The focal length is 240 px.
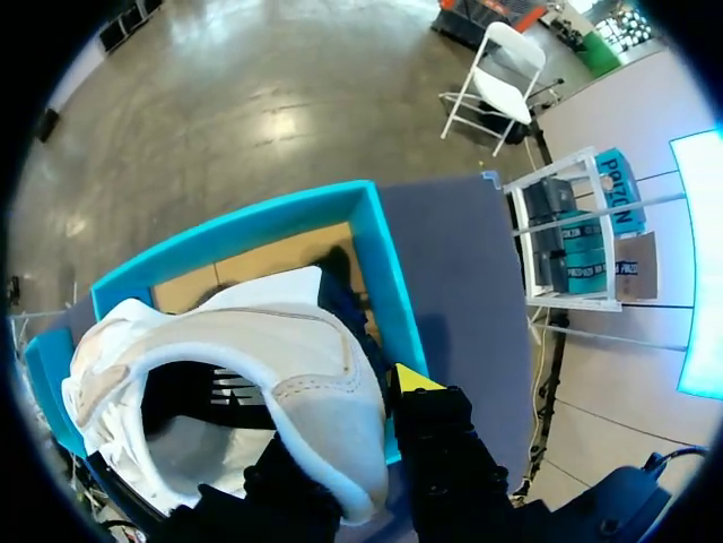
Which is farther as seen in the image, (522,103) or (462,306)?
(522,103)

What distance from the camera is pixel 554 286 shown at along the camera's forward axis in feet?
3.77

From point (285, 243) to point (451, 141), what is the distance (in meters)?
1.43

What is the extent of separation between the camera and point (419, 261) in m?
0.38

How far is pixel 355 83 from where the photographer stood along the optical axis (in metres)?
1.17

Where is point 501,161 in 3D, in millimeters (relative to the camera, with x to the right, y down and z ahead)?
(893, -846, 1405)

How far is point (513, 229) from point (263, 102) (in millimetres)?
1785

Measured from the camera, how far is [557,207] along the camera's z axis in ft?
3.40

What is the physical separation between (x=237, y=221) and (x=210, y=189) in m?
1.15

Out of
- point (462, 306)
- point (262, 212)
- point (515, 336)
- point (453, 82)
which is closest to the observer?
point (262, 212)

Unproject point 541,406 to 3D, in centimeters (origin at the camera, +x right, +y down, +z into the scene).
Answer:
(141.9, 110.9, 147.1)

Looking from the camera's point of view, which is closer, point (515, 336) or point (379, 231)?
point (379, 231)

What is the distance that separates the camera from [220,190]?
0.98 m

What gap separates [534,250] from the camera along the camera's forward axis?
49.02 inches

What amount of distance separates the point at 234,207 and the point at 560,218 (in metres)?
1.73

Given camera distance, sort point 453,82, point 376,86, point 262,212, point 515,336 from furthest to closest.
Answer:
point 453,82
point 376,86
point 515,336
point 262,212

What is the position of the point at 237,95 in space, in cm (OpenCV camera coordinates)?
(-89.0, -116.3, 97.8)

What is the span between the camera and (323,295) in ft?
0.38

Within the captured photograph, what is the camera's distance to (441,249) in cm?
38.6

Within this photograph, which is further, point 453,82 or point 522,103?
point 453,82

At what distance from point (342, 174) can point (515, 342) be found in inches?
42.52

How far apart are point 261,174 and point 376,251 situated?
110.8 cm

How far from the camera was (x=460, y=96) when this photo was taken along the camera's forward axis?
40.22 inches
